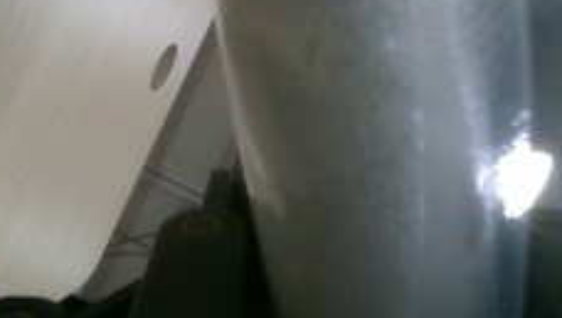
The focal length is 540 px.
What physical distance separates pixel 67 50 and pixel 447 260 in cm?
31.2

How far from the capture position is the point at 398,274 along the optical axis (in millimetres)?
66

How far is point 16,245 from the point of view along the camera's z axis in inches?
16.04

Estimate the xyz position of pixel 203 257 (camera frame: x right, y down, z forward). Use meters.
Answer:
(-0.010, 0.013, 0.071)

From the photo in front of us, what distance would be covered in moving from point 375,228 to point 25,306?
0.140 ft

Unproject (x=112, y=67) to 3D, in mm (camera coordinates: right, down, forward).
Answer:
(-126, -69, 400)

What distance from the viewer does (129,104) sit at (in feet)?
1.55

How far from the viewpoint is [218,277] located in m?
0.07

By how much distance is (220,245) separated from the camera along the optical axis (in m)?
0.07

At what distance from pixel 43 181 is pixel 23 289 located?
0.13 meters

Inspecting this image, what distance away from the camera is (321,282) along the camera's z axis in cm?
6.9

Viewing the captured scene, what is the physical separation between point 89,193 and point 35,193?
0.11 metres

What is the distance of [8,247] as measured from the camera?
0.40m

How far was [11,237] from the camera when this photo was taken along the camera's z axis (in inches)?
15.54

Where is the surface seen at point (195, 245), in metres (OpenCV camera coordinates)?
(-0.011, 0.011, 0.073)

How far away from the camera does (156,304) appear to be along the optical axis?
0.206 feet
